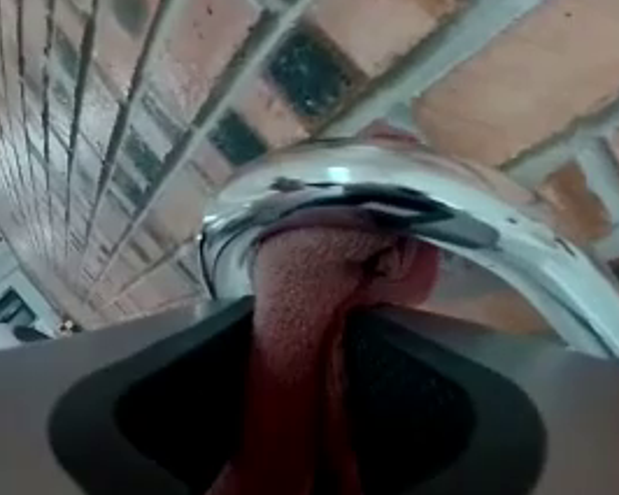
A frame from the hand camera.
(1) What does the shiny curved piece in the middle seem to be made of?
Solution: It seems to be made of polished, chrome-like metal.
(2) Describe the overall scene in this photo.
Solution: A gripper with dark finger pads is seen close up, with a reddish, fabric-like item between its fingers. A shiny curved silver piece arches just beyond it. The background is a patterned surface of orange-brown and dark blocks with pale lines between them.
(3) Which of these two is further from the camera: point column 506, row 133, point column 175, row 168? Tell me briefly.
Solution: Point column 175, row 168 is the more distant one.
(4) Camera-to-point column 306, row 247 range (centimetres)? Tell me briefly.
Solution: Roughly 10.3cm from the viewpoint.
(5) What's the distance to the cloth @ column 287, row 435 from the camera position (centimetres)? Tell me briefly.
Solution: The cloth @ column 287, row 435 sits about 10.3cm away.
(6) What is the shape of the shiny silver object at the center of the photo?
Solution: A curved arch or ring
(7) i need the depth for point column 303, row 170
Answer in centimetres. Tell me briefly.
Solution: It's roughly 9.8cm from the lens.
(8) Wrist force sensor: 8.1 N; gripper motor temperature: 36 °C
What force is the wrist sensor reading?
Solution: The wrist force sensor reads 8.1 N.
